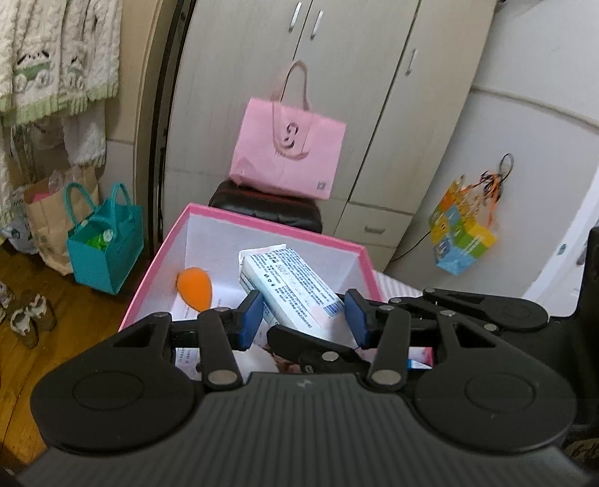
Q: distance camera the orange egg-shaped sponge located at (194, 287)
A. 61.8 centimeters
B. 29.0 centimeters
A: B
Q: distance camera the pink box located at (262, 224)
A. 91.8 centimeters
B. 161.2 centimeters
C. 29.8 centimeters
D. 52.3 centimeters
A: C
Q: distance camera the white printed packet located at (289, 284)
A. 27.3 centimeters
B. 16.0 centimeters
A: B
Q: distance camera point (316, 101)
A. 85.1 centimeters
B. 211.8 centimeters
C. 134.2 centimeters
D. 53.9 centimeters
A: A
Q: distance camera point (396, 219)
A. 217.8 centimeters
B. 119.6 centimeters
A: B
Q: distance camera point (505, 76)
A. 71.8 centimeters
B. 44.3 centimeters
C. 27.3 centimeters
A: A
